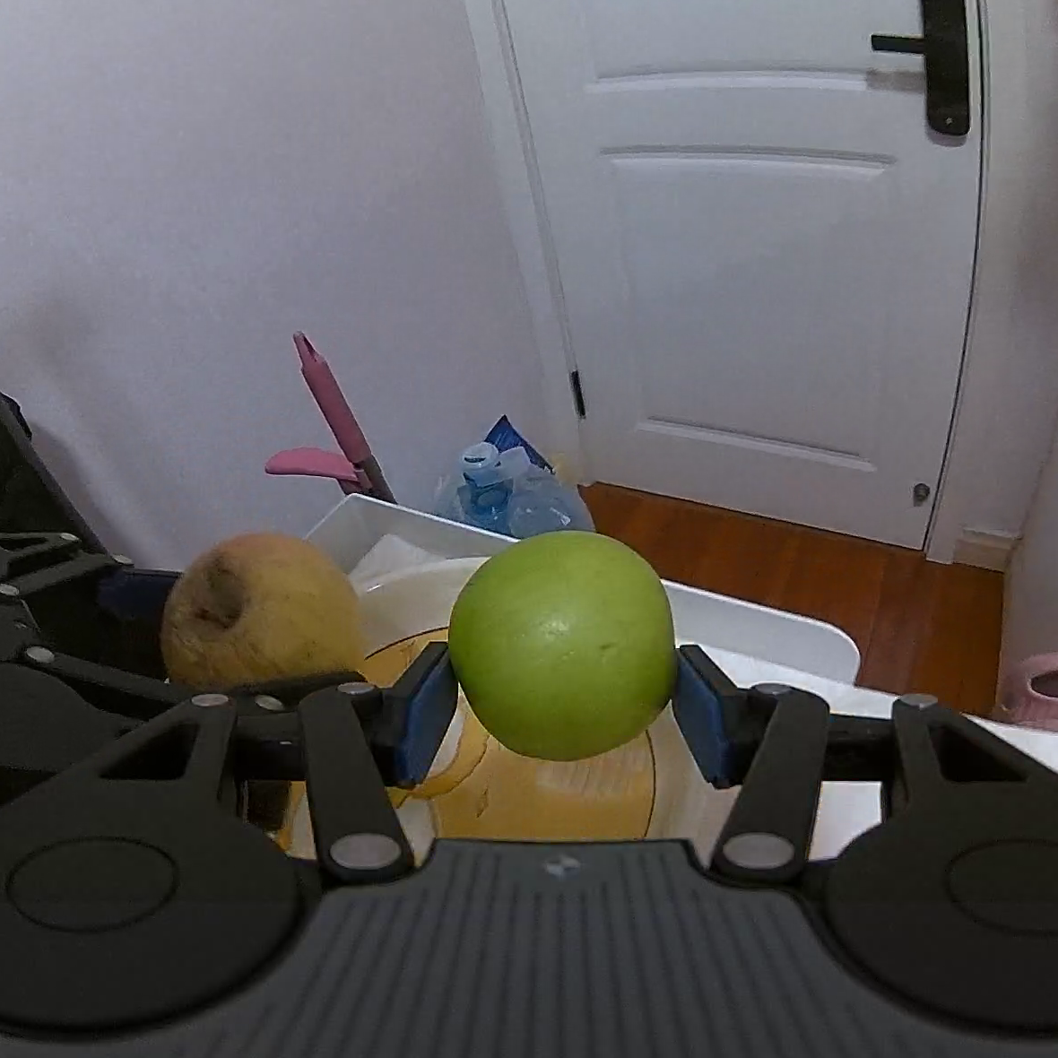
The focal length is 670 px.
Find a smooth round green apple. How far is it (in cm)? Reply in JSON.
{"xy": [562, 634], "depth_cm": 12.0}
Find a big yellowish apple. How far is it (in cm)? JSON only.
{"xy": [264, 605], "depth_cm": 18.4}
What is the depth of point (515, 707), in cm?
12.2
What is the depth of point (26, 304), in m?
0.490
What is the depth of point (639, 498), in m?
1.503
